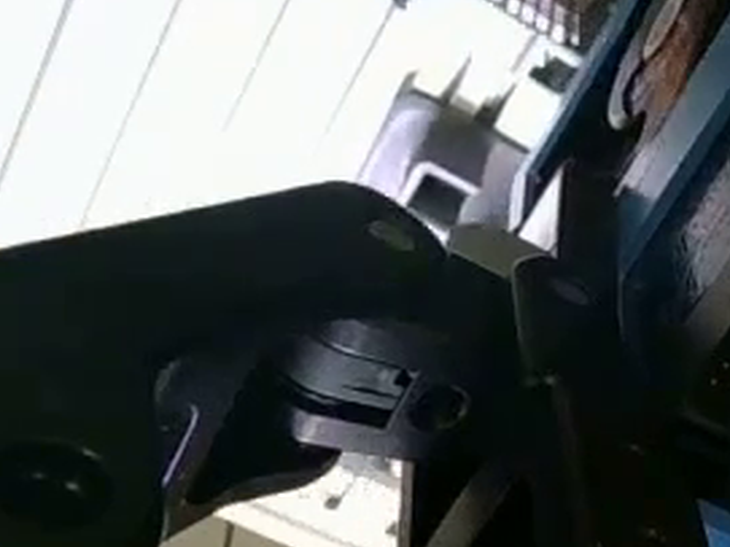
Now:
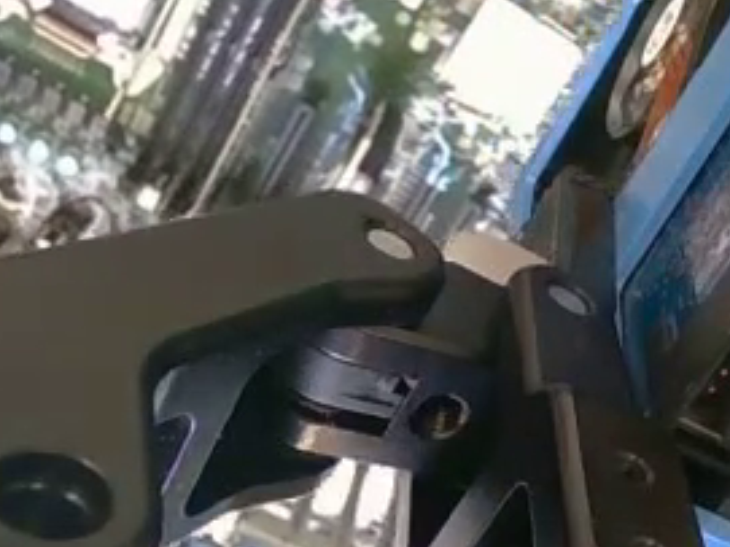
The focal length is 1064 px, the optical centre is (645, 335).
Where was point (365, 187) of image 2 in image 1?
out of view
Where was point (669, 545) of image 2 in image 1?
on the gripper
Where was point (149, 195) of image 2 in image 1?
out of view
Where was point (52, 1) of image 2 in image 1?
out of view
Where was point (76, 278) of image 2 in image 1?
on the gripper
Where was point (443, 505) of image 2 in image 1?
on the gripper
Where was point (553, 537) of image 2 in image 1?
on the gripper
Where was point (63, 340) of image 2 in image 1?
on the gripper
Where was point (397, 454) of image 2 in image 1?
on the gripper
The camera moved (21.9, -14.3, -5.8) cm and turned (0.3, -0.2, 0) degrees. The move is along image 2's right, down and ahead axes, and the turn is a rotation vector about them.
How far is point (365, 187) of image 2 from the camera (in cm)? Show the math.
Same point in image 1: out of view, so can't triangulate
Depth ≈ 47.5 cm
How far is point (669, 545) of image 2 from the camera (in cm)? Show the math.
Same point in image 1: it moves with the camera, so can't triangulate
Depth ≈ 8.2 cm
